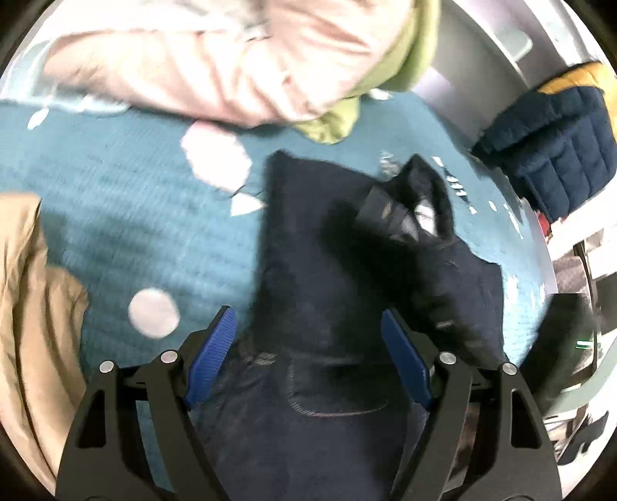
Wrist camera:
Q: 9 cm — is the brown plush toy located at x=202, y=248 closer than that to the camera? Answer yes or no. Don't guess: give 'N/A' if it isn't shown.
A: N/A
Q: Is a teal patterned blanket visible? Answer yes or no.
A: Yes
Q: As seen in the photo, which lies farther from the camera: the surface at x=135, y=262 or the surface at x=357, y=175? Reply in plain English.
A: It would be the surface at x=357, y=175.
